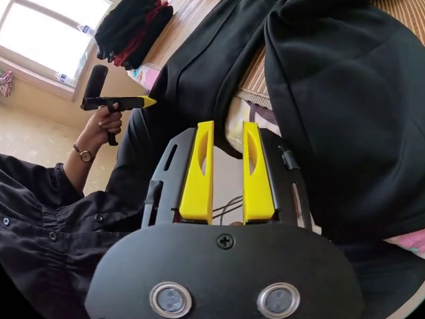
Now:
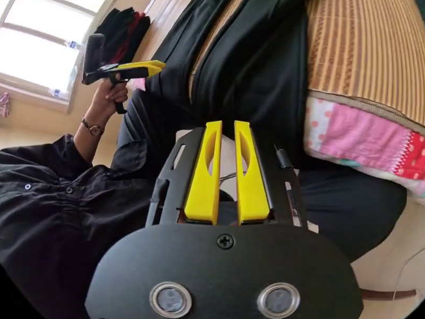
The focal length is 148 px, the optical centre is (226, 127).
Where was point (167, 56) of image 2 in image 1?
[195, 56]
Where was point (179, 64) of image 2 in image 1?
[214, 75]
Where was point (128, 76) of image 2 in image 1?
moved
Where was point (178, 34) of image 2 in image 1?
[212, 30]
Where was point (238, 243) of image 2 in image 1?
on the gripper
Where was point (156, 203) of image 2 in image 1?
on the gripper
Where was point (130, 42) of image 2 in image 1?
[146, 34]
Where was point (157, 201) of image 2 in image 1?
on the gripper
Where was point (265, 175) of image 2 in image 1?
on the gripper
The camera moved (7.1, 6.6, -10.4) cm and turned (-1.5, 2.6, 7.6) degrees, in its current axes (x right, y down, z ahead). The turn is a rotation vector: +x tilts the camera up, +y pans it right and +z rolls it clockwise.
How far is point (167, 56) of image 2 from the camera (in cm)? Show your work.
Match in image 1: (195, 56)
Lens distortion: too large to triangulate
Depth by eye: about 36.5 cm
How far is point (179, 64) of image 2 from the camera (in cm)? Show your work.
Match in image 1: (214, 75)
Lens distortion: too large to triangulate
Depth by eye: about 32.0 cm
